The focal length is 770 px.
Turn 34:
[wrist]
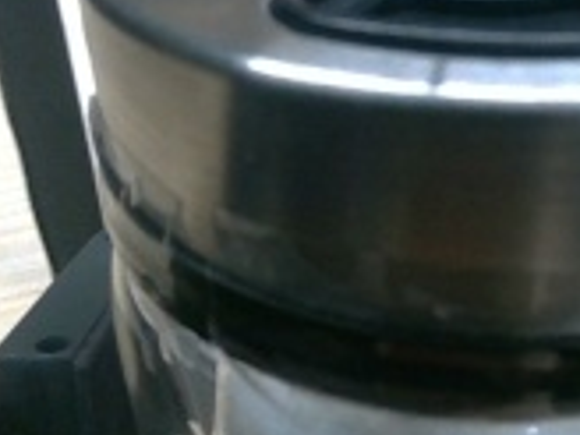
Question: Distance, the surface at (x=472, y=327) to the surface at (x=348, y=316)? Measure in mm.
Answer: 8 mm

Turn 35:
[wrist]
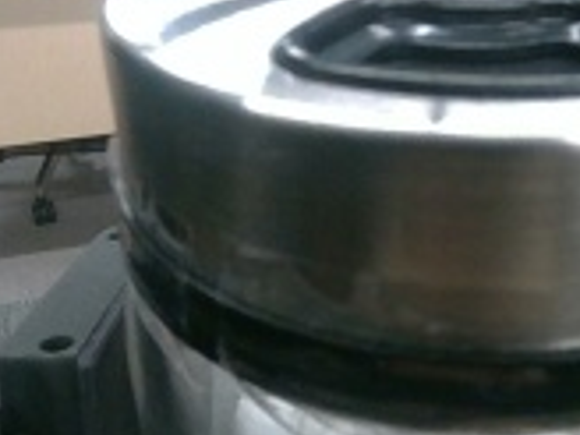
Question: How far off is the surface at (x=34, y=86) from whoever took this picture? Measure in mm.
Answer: 1440 mm

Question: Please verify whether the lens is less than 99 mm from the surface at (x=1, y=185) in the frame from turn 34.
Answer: no

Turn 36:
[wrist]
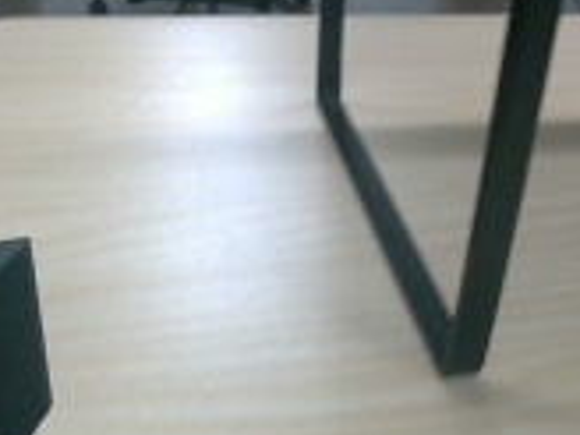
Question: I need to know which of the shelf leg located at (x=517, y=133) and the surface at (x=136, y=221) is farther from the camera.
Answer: the surface at (x=136, y=221)

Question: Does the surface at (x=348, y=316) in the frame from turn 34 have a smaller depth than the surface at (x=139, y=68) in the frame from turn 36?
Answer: yes

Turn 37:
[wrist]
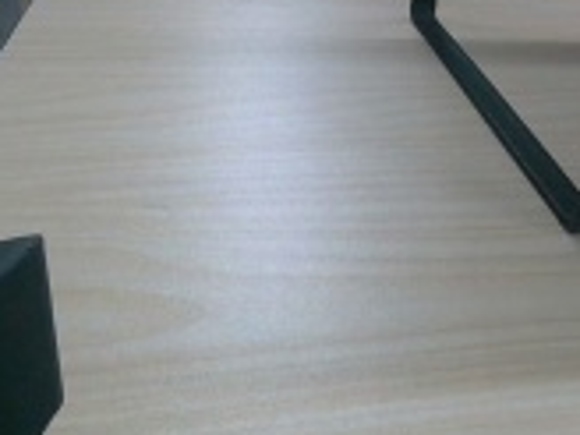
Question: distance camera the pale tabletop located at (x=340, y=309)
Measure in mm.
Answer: 184 mm

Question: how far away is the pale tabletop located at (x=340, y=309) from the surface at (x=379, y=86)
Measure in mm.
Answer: 145 mm

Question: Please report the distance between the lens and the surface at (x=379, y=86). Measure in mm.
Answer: 306 mm

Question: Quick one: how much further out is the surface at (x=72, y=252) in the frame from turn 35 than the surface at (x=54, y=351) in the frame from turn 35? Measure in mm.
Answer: 1722 mm

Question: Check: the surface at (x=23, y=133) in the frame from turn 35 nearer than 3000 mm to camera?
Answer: yes

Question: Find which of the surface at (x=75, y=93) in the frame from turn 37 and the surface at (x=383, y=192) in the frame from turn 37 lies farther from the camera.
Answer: the surface at (x=75, y=93) in the frame from turn 37

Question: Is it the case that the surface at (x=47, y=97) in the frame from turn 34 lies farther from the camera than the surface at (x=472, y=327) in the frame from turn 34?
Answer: yes

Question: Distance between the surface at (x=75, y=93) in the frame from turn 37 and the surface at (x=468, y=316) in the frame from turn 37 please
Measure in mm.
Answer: 170 mm

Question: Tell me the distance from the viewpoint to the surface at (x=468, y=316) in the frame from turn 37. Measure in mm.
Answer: 185 mm

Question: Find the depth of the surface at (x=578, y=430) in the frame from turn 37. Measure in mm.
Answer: 155 mm

